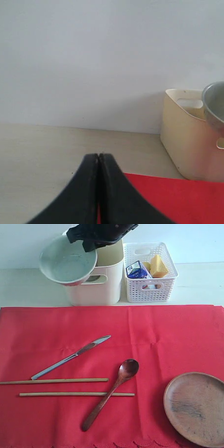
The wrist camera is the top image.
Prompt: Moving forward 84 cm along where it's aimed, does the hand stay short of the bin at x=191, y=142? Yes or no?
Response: no

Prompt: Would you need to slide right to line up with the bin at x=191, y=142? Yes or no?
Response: yes

